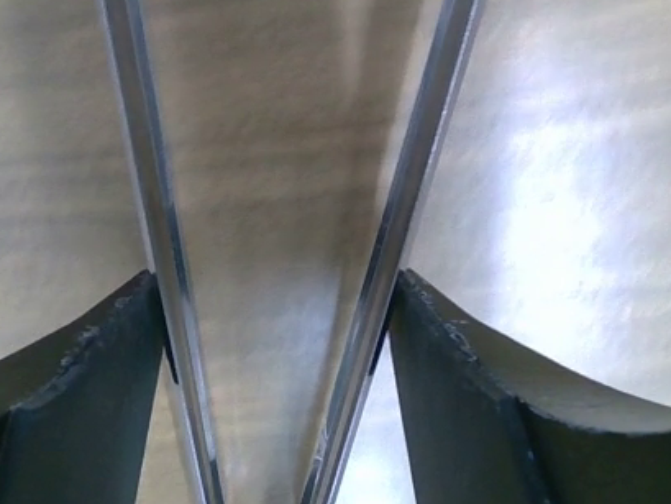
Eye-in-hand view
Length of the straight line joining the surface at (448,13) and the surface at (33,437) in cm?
10.9 cm
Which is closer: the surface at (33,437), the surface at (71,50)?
the surface at (33,437)
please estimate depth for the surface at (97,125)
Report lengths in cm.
13.7 cm
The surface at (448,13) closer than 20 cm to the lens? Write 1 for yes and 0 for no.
1
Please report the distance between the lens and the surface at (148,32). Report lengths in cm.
12.9 cm
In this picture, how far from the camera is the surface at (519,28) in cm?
13.3 cm
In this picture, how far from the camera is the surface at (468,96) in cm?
13.8 cm
